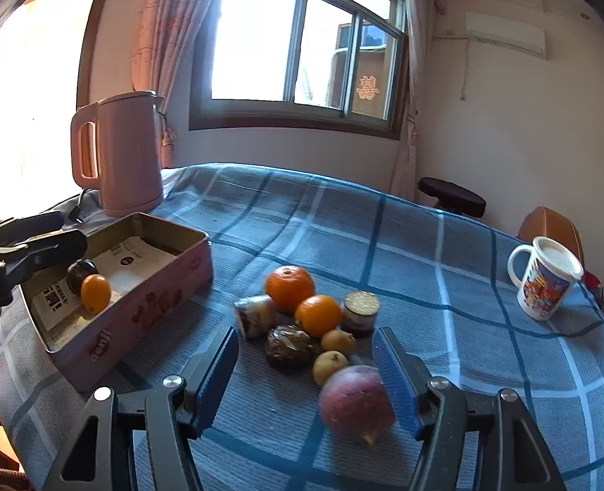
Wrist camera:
Query: I'm wondering how far the worktop located at [448, 277] is from the reddish-purple fruit located at [357, 403].
a: 54.1 centimetres
b: 27.2 centimetres
Result: b
Query: I'm wondering how far the spot at pixel [472, 120] is from the dark wrinkled fruit located at [289, 348].
a: 255.2 centimetres
b: 80.1 centimetres
c: 143.0 centimetres
d: 455.5 centimetres
Result: a
Query: I'm wondering how far the spot at pixel [101, 352] is from the spot at pixel [257, 107].
a: 289.4 centimetres
b: 142.6 centimetres
Result: b
Query: I'm wondering how far the spot at pixel [442, 260] is from the spot at pixel [133, 397].
a: 145.3 centimetres
b: 20.8 centimetres
c: 76.0 centimetres
d: 39.8 centimetres
Result: d
Query: I'm wondering how far the spot at pixel [385, 407] is from the spot at pixel [458, 170].
a: 374.3 centimetres
b: 556.6 centimetres
c: 169.3 centimetres
d: 251.7 centimetres
Result: d
Query: Okay, the worktop located at [448, 277] versus the spot at pixel [458, 170]: which one's closer to the camera?
a: the spot at pixel [458, 170]
b: the worktop located at [448, 277]
Result: b
Query: How far away does the reddish-purple fruit located at [357, 403] sit from the point where this was shot?
a: 12.0 centimetres
b: 7.2 centimetres
Result: a
Query: What's the depth of the dark wrinkled fruit located at [289, 348] in this frame?
a: 17.7 centimetres
b: 1.7 centimetres
c: 3.8 centimetres
d: 8.2 centimetres
Result: a
